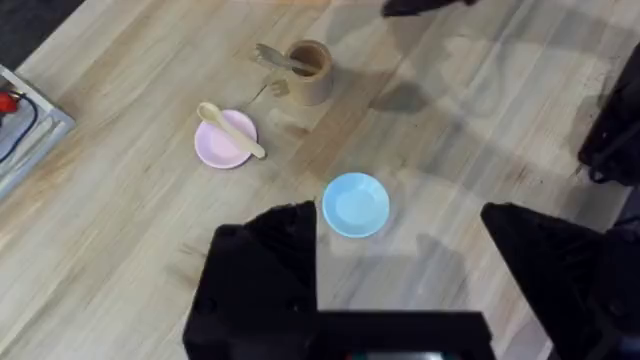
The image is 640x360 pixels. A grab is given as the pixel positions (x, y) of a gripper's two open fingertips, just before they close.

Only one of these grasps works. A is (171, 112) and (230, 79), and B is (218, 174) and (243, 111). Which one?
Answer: B

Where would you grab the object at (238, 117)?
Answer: [[197, 161], [257, 123]]

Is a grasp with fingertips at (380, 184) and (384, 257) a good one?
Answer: No

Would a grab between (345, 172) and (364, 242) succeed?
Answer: Yes

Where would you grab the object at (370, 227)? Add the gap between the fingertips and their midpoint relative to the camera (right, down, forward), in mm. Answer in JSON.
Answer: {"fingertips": [[319, 196], [392, 216]], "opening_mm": 90, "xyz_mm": [46, 27, 437]}

